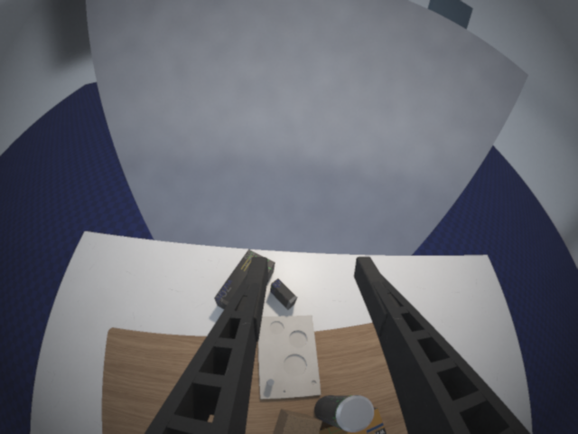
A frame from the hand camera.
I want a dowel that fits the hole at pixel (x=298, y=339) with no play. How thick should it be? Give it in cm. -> Roughly 3.5 centimetres
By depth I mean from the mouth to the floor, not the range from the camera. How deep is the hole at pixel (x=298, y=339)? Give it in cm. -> Roughly 0.6 centimetres
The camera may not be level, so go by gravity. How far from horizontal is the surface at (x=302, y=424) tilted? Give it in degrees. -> Roughly 0 deg
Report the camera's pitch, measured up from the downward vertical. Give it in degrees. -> Roughly 42 deg
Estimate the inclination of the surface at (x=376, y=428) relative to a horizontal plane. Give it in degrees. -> Roughly 0 deg
